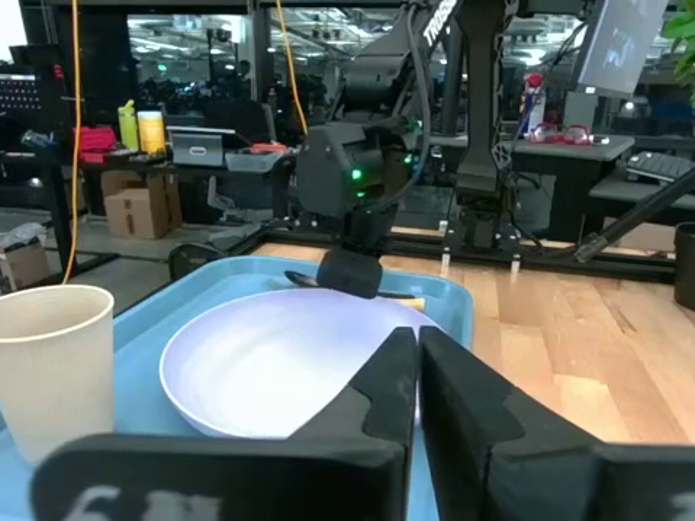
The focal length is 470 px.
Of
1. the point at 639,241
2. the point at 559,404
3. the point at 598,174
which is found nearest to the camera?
the point at 559,404

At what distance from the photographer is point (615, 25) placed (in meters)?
1.10

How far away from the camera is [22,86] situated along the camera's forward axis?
2.44 meters

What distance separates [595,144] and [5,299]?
137.2 cm

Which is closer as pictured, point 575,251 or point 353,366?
point 353,366

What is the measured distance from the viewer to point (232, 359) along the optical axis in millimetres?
450

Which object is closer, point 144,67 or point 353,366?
point 353,366

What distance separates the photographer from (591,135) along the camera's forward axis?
1.32 metres

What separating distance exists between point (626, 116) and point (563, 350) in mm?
2934

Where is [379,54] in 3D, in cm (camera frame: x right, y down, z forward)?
(3.2, -20.1, 45.8)

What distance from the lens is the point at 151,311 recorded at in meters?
0.53

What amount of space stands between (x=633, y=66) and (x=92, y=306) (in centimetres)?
145.1

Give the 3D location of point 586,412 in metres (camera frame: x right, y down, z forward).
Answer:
(0.205, 0.130, 0.389)

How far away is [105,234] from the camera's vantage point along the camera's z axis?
3.86 metres

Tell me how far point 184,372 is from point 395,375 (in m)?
0.37

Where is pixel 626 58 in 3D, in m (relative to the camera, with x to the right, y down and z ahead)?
(0.739, -0.535, 1.206)

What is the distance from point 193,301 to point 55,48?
7.984 ft

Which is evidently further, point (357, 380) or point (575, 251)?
point (575, 251)

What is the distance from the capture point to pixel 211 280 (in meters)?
0.63

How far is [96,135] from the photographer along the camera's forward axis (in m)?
2.52

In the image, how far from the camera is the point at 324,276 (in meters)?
0.46

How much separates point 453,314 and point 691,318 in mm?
314

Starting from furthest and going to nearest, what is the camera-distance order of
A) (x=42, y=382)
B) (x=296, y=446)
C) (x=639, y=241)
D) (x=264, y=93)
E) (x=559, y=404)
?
1. (x=264, y=93)
2. (x=639, y=241)
3. (x=559, y=404)
4. (x=42, y=382)
5. (x=296, y=446)
